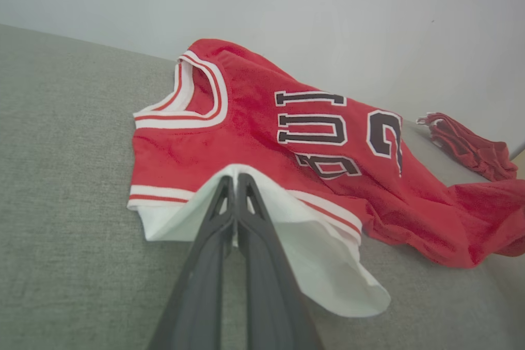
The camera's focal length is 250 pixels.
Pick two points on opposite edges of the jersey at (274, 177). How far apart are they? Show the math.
Physical size ≈ 32.0 cm
Endpoints: (133, 116), (475, 265)
Size in the image = √((475 − 133)² + (265 − 116)²) = 373 px
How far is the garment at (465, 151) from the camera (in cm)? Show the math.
Physical size ≈ 5.6 cm
Endpoints: (460, 162), (474, 133)
Size in the image = √((474 − 460)² + (162 − 133)²) = 32 px
Depth = focal length × physical size / size in the image = 250 × 5.6 / 32 = 43.8 cm
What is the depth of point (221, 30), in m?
0.51
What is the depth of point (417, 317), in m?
0.18
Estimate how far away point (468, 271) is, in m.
0.23
